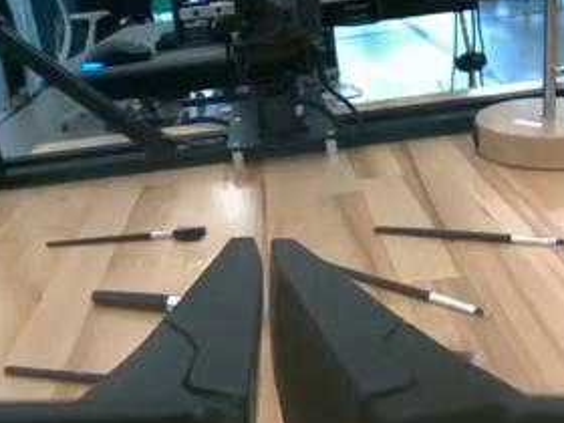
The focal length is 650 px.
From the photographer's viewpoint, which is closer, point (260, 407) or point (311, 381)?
point (311, 381)

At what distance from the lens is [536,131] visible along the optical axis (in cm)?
65.6

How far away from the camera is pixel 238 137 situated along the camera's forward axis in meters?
0.774

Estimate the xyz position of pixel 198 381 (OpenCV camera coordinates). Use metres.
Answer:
(-0.008, 0.016, 0.062)

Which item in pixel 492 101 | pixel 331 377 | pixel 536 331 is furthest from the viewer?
pixel 492 101

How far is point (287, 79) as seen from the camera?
74.1cm

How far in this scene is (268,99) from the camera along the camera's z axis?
0.752 m

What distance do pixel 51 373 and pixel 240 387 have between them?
0.402 meters

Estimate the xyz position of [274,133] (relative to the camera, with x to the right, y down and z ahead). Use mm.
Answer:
(-10, -93, 776)

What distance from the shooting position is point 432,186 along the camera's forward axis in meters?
0.640

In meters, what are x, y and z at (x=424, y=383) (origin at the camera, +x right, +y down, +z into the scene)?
(0.013, 0.016, 0.065)

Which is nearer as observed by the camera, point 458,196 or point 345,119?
point 458,196

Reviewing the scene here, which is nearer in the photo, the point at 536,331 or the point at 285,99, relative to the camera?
the point at 536,331

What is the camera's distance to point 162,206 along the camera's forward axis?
2.200 ft

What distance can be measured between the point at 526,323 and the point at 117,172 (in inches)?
19.73

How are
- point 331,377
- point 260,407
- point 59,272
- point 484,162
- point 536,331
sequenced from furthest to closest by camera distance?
point 484,162 → point 59,272 → point 536,331 → point 260,407 → point 331,377

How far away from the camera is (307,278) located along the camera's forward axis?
89mm

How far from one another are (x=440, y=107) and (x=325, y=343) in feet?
2.521

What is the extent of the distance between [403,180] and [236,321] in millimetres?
603

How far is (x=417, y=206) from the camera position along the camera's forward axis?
0.605 meters

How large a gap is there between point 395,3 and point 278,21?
620mm

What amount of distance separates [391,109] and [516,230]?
1.005 feet

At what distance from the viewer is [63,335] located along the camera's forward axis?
0.466 m
